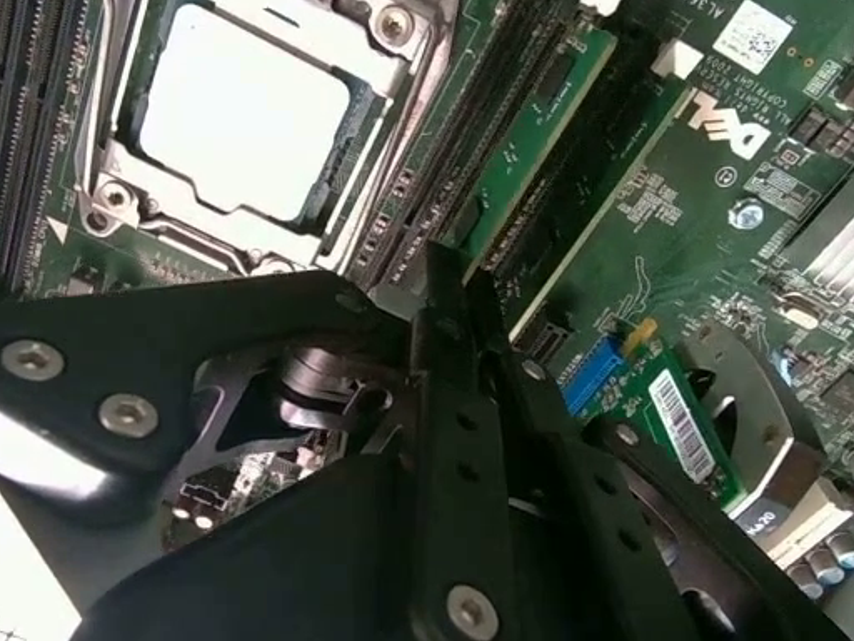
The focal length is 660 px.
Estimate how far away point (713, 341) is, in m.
0.15
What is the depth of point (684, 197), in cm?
16.5
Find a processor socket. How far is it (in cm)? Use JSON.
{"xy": [272, 77], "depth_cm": 15.1}
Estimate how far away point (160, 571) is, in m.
0.06
